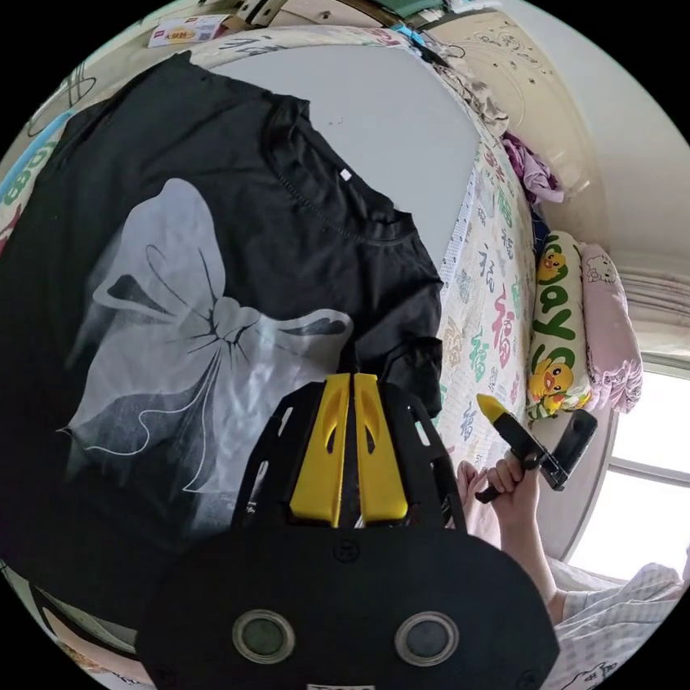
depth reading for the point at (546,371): 79.9 cm.
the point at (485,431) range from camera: 57.4 cm.
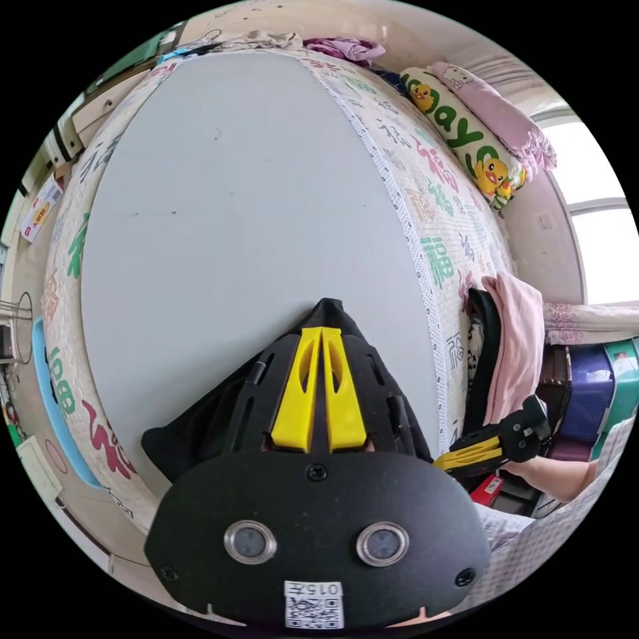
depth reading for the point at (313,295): 21.6 cm.
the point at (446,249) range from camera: 37.0 cm.
